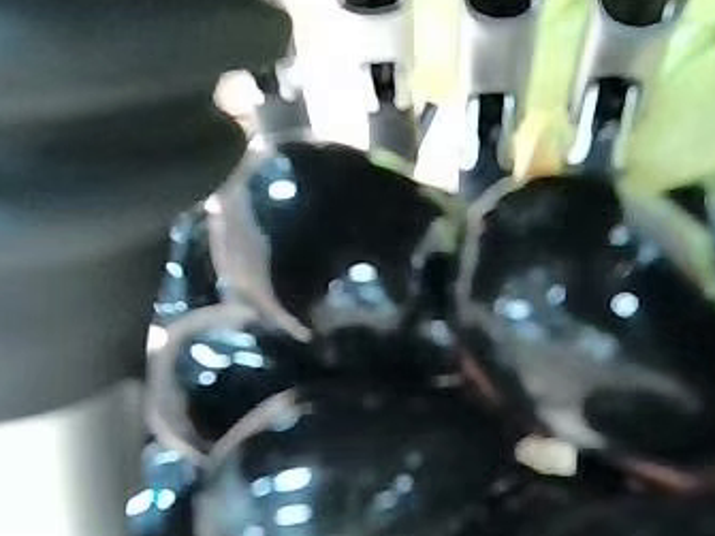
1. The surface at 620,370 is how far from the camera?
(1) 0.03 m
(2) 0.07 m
2
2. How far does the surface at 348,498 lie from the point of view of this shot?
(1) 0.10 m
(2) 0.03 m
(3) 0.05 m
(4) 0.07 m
4
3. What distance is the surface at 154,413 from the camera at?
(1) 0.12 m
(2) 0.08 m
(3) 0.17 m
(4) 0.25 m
2
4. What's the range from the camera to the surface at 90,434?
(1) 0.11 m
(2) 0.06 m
2
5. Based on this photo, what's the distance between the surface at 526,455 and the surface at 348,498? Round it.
0.02 m
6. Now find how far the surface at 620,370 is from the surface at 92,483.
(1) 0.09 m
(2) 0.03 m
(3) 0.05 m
3
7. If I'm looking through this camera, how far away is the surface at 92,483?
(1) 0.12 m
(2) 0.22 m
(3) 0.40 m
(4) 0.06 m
4
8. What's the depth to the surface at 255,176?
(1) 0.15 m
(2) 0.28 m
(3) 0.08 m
3
